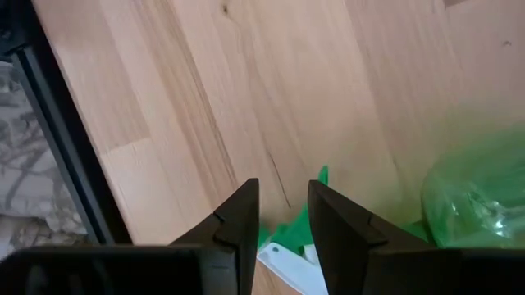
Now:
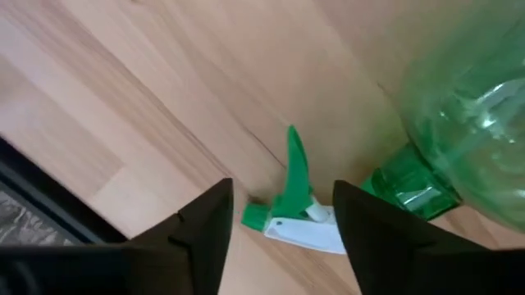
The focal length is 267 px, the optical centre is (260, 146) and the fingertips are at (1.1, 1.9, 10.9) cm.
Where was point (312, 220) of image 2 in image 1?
[306, 259]
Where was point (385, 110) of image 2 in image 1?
[393, 182]
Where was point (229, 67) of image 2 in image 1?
[277, 94]
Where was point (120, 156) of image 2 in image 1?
[150, 127]
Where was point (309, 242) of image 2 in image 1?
[294, 281]
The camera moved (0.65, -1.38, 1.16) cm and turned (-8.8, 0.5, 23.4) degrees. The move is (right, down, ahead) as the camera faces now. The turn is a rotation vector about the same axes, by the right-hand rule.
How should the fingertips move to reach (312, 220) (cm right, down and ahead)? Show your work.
Same point in image 1: (306, 259)
Lens distortion: small
With the camera's turn undone = (306, 259) rotated by (8.8, -0.5, -23.4) degrees = (333, 189)
Shift in y = 189 - 220 = -31 px
Pixels from centre = 189 - 146 = 43 px
Depth = (focal length · move down - pixels from centre · move ahead) / shift = (267 · (-1.38) - 43 · 1.16) / (-31) = (-368.46 - 49.88) / (-31) = -418.34 / (-31) = 13.5 cm
Right of the camera = (x - centre x) · depth / focal length = (312 - 260) · 13.5 / 267 = 2.6 cm
Down from the camera = (y - centre y) · depth / focal length = (220 - 146) · 13.5 / 267 = 3.7 cm
Offset = (right, down, depth) - fingertips = (2.6, 3.7, 13.5) - (1.1, 1.9, 10.9) = (1.5, 1.8, 2.6) cm
Is that point where the fingertips would close? no
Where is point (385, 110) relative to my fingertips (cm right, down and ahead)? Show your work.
Same point in image 1: (393, 182)
Lens distortion: small
With the camera's turn undone = (393, 182) rotated by (8.8, -0.5, -23.4) degrees = (386, 87)
Shift in y = 87 - 110 = -23 px
Pixels from centre = 87 - 146 = -59 px
Depth = (focal length · move down - pixels from centre · move ahead) / shift = (267 · (-1.38) - (-59) · 1.16) / (-23) = (-368.46 - (-68.44)) / (-23) = -300.02 / (-23) = 13.0 cm
Right of the camera = (x - centre x) · depth / focal length = (385 - 260) · 13.0 / 267 = 6.1 cm
Down from the camera = (y - centre y) · depth / focal length = (110 - 146) · 13.0 / 267 = -1.8 cm
Offset = (right, down, depth) - fingertips = (6.1, -1.8, 13.0) - (1.1, 1.9, 10.9) = (5.0, -3.7, 2.1) cm
Is that point where the fingertips would close? no
